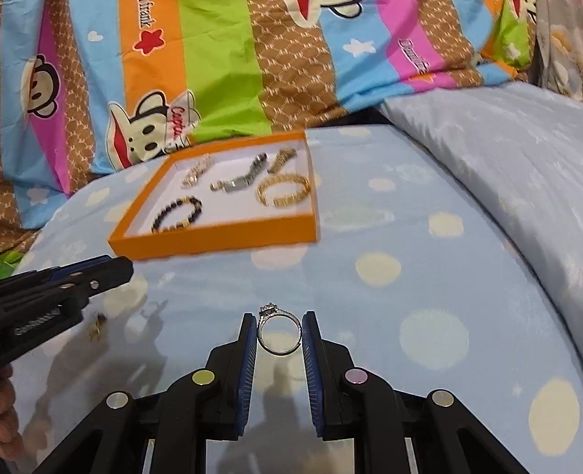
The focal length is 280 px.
range to pixel (474,385):
5.1 inches
real distance pixel (397,292) to pixel (480,231):
4.5 inches
farther one between pixel (397,292) and pixel (65,254):
Pixel (65,254)
